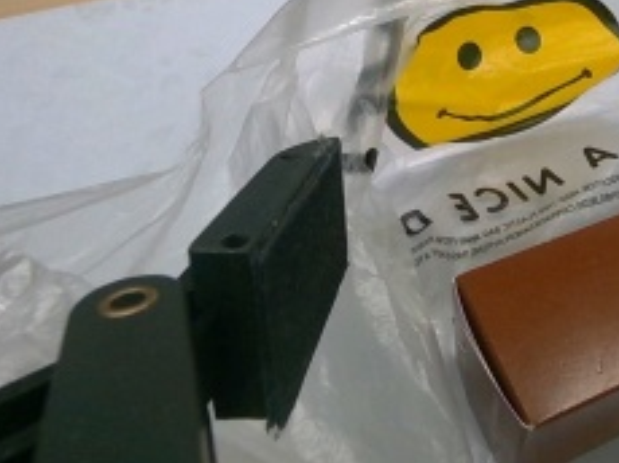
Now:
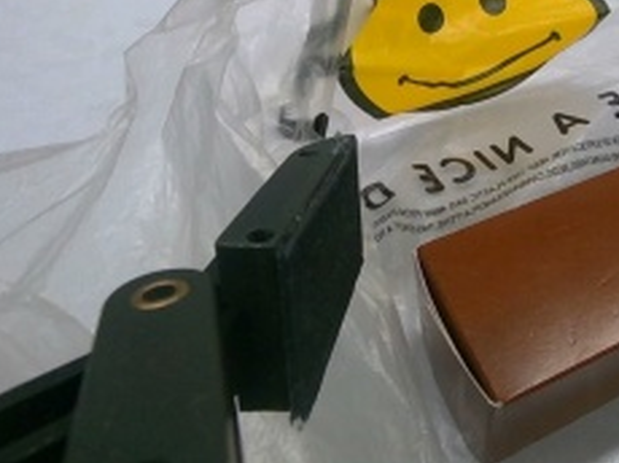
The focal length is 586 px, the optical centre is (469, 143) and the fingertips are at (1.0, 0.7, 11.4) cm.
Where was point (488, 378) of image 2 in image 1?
[521, 402]
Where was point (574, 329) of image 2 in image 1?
[602, 359]
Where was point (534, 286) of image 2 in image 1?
[564, 316]
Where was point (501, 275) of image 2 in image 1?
[534, 305]
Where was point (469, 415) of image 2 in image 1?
[501, 437]
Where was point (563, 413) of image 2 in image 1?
[590, 438]
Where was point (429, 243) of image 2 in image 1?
[467, 272]
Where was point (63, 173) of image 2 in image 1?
[150, 200]
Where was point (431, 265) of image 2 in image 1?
[468, 292]
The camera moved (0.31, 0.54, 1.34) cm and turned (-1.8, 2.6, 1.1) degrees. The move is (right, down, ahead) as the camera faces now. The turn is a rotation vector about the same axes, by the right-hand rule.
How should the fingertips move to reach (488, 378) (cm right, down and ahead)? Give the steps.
Match in image 1: (521, 402)
Lens distortion: small
Corrected for the turn = (521, 402) rotated by (1.8, -2.6, -1.1) degrees = (498, 379)
Shift in x = 498 - 488 = 10 px
Pixels from centre = 498 - 469 = 29 px
Depth = (focal length * move right - pixels from centre * move ahead) / shift = (586 * 0.31 - 29 * 1.34) / 10 = (181.66 - 38.86) / 10 = 142.8 / 10 = 14.3 cm
Right of the camera = (x - centre x) * depth / focal length = (488 - 469) * 14.3 / 586 = 0.5 cm
Down from the camera = (y - centre y) * depth / focal length = (378 - 143) * 14.3 / 586 = 5.7 cm
From the fingertips = (right, down, depth) - fingertips = (0.5, 5.7, 14.3) - (1.0, 0.7, 11.4) = (-0.5, 5.0, 2.9) cm
Between the fingers? no
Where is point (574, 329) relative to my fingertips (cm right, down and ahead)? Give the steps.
Match in image 1: (602, 359)
Lens distortion: small
Corrected for the turn = (602, 359) rotated by (1.8, -2.6, -1.1) degrees = (577, 334)
Shift in y = 334 - 329 = 5 px, too small to triangulate
Depth ~ 14.5 cm
Right of the camera = (x - centre x) * depth / focal length = (574 - 469) * 14.5 / 586 = 2.6 cm
Down from the camera = (y - centre y) * depth / focal length = (329 - 143) * 14.5 / 586 = 4.6 cm
From the fingertips = (right, down, depth) - fingertips = (2.6, 4.6, 14.5) - (1.0, 0.7, 11.4) = (1.6, 3.9, 3.1) cm
Between the fingers? no
